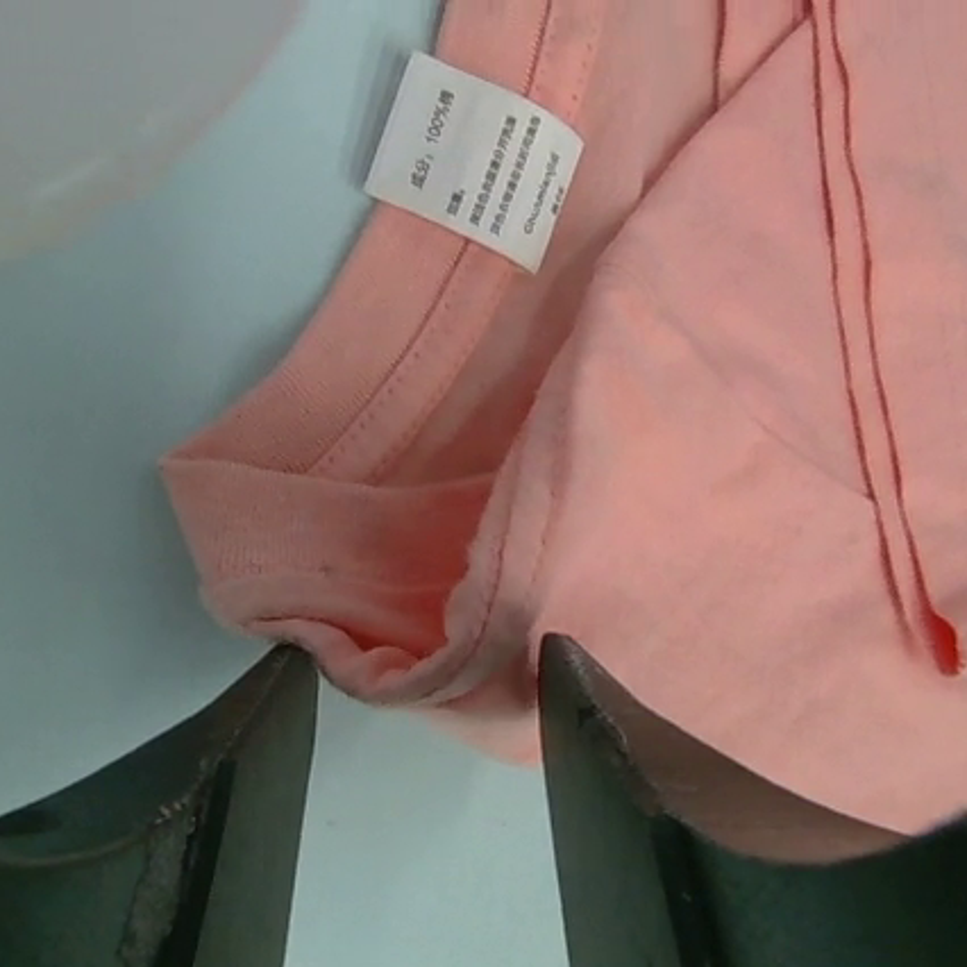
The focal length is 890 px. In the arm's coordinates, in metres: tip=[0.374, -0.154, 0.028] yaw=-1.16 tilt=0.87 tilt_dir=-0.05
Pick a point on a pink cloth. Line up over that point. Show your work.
Pink cloth: pixel (797, 441)
Where the gripper would land: (423, 657)
Error right in the image ≈ 0.098 m
Error up in the image ≈ 0.035 m
Image right, in the arm's axes = (cos(yaw), sin(yaw)) = (cos(-1.16), sin(-1.16)) = (0.399, -0.917)
Image up, in the arm's axes = (-sin(yaw), cos(yaw)) = (0.917, 0.399)
Move = error right × image right + error up × image up = 0.098 × (0.399, -0.917) + 0.035 × (0.917, 0.399) = (0.071, -0.076) m
Goal = tip + move = (0.374, -0.154) + (0.071, -0.076) = (0.445, -0.230) m
Length of the move = √(0.071² + (-0.076)²) = 0.104 m
Lined up already (within 0.02 m)? 0.104 ≥ 0.02, so no
